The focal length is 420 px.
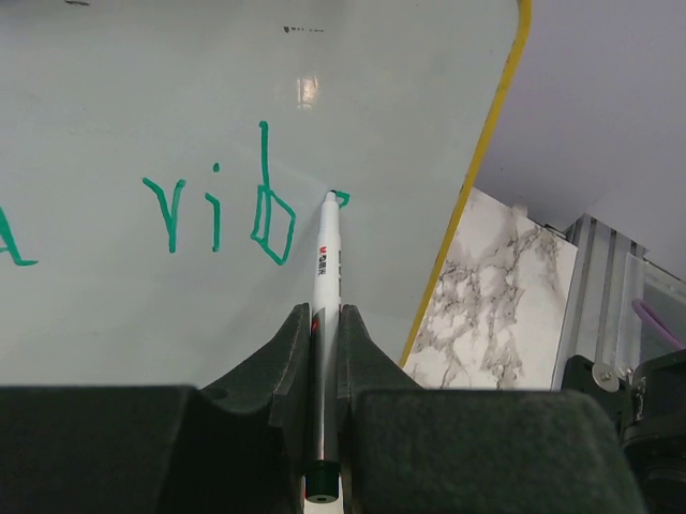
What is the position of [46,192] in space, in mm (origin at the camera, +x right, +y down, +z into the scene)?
(-108, -25, 150)

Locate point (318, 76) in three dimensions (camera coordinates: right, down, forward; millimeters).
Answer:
(-11, -72, 163)

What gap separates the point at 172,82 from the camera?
14.4 centimetres

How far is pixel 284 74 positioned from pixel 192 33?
34 millimetres

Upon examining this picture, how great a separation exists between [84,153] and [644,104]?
0.49 m

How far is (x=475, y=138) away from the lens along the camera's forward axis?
0.21 metres

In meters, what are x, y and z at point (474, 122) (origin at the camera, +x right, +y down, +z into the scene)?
(0.063, -0.069, 0.207)

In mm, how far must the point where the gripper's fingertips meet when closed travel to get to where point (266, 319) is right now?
94

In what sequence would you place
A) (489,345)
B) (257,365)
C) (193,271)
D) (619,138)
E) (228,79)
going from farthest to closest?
(619,138), (489,345), (193,271), (228,79), (257,365)

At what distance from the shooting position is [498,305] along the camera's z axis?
1.424 ft

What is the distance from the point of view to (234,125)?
6.38 inches

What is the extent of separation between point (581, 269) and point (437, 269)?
0.32 m

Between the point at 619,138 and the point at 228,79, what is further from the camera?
the point at 619,138

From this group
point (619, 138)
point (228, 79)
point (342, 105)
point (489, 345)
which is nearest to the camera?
point (228, 79)

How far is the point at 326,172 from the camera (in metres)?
0.19

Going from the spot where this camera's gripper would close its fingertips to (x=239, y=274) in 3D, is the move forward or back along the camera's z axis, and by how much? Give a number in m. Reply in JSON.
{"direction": "forward", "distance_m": 0.058}

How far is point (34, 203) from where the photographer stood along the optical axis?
150 millimetres

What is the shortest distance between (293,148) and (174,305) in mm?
96

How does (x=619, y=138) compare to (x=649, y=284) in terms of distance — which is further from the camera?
(x=649, y=284)

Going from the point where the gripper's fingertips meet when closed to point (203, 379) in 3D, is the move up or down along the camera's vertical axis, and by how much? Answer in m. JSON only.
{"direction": "down", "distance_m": 0.050}

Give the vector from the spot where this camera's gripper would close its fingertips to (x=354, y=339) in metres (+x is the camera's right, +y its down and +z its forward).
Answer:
(0.009, 0.001, -0.039)

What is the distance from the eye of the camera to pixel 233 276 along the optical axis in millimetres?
207

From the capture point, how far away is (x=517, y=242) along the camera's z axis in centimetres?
49.1

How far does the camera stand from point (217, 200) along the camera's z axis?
0.18 metres

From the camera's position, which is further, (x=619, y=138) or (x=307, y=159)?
(x=619, y=138)

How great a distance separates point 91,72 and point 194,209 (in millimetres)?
61

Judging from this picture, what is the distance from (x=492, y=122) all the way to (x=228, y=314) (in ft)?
0.55
